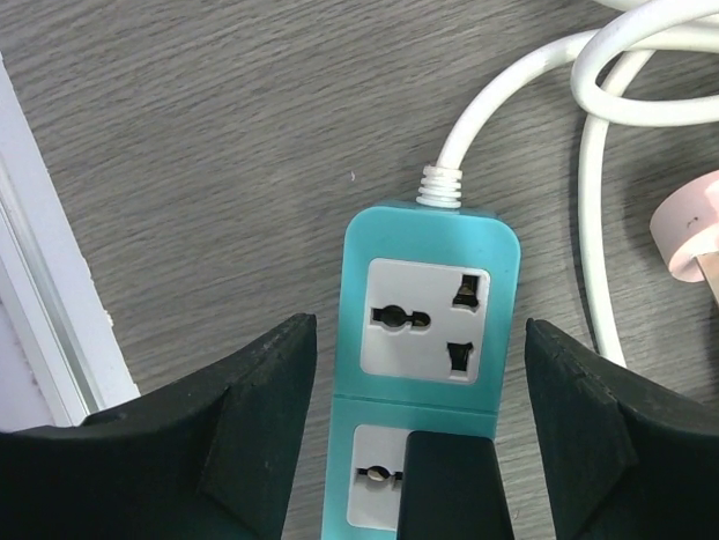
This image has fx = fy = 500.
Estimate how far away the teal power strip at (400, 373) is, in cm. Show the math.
Actual size ≈ 4.8 cm
Opposite edges: (335, 368), (502, 383)
Apparent size = √((502 − 335)² + (383 − 368)²) = 168 px
Depth = focal length × actual size / apparent size = 500 × 4.8 / 168 = 14.3 cm
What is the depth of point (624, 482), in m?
0.076
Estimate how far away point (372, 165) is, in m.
0.165
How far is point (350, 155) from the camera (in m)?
0.166
